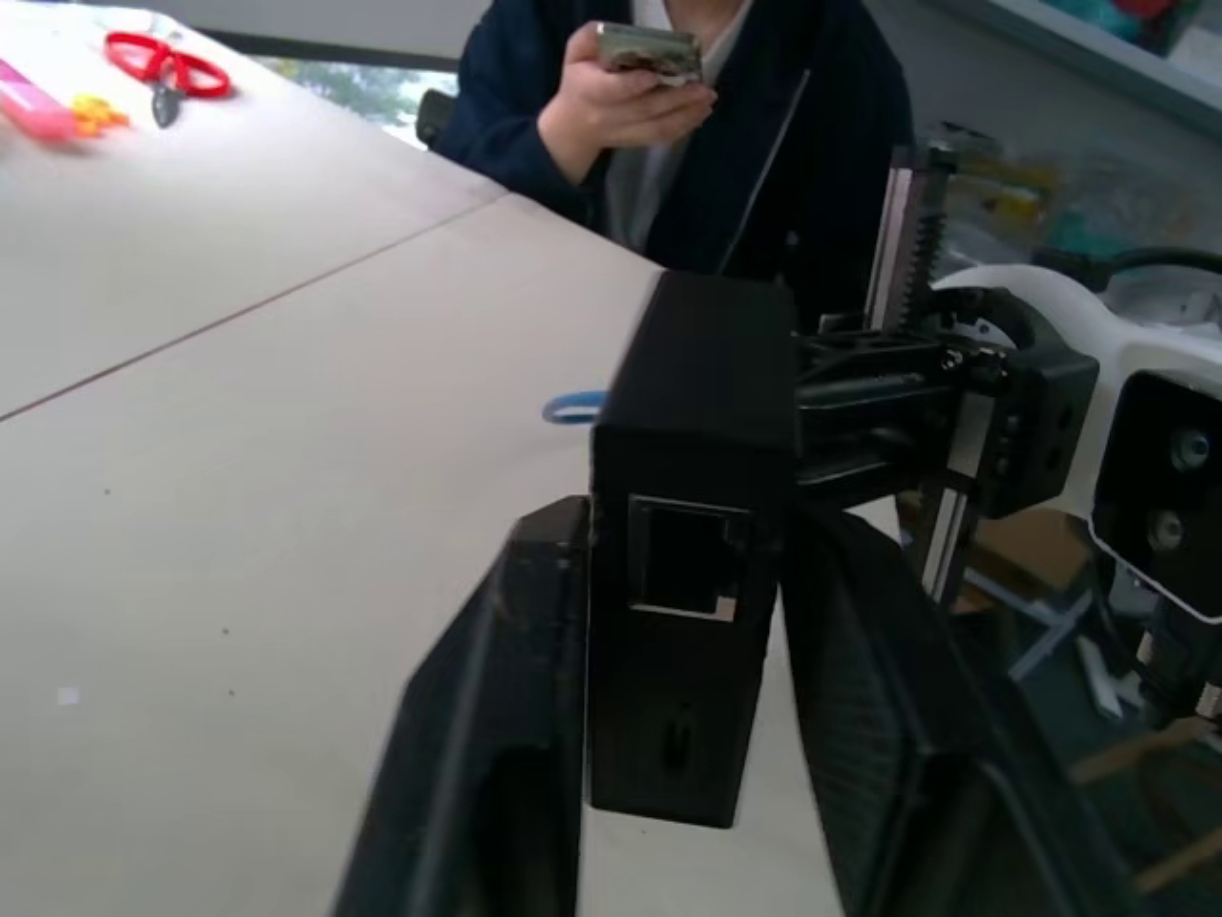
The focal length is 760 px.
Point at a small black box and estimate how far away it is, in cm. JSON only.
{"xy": [697, 428], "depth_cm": 7.9}
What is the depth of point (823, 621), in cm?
7.9
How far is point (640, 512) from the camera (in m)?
0.08
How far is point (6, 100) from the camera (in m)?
0.42
